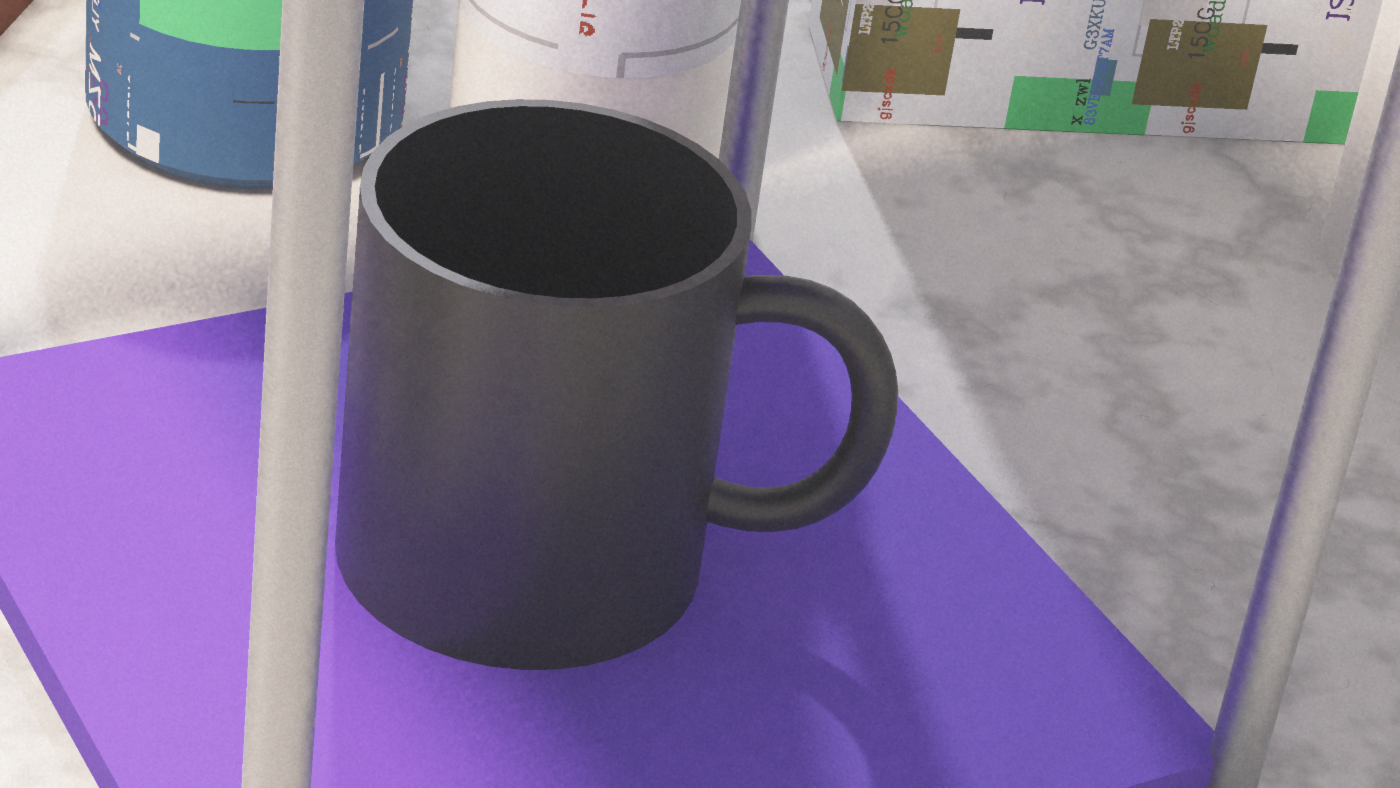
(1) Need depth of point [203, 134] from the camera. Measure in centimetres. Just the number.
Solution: 85.1
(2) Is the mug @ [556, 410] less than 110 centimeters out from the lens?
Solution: yes
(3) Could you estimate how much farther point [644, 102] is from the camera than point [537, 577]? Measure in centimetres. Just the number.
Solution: 17.4
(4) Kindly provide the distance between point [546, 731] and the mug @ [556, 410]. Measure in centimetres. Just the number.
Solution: 7.1
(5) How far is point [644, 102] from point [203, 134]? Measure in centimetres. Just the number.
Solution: 11.5
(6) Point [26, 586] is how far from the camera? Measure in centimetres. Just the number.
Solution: 70.5
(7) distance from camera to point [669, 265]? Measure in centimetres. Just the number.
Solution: 72.4
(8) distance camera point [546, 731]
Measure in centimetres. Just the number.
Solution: 68.7
